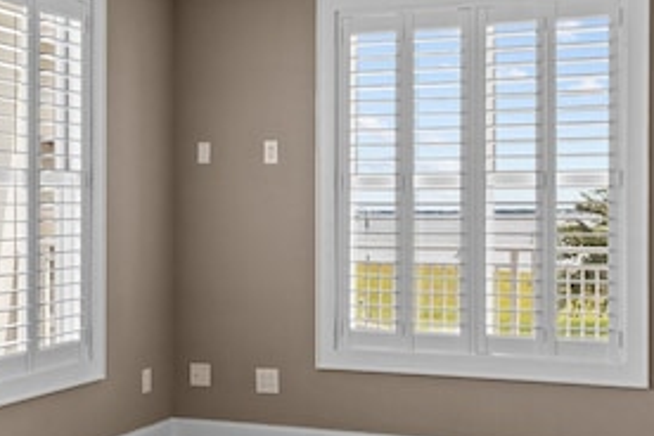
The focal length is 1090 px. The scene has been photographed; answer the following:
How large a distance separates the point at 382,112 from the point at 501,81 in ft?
2.04

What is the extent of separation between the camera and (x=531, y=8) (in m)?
5.15

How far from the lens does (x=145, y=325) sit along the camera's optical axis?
563 centimetres

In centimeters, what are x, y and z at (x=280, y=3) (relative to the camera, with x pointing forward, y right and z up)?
(564, -24, 112)

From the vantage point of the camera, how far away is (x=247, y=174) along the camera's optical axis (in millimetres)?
5747

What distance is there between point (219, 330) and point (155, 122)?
3.81 feet

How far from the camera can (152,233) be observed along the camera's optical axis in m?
5.70

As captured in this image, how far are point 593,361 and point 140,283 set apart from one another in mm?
2279

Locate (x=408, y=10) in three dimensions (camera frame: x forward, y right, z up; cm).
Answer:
(537, 40, 103)

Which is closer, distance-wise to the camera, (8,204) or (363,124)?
(8,204)

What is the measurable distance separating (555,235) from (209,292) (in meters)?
1.88

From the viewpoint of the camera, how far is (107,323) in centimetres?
529

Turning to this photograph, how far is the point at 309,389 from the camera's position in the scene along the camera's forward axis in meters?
5.61

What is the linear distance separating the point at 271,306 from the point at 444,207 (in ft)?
3.54

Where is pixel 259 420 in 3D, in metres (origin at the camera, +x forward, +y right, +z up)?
(5.71, -0.36, -1.06)

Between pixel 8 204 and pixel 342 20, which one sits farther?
pixel 342 20

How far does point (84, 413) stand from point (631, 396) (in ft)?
8.33

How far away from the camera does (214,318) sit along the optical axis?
5.82 meters

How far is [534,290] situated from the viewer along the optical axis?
5149mm

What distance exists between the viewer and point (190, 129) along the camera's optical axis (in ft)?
19.2
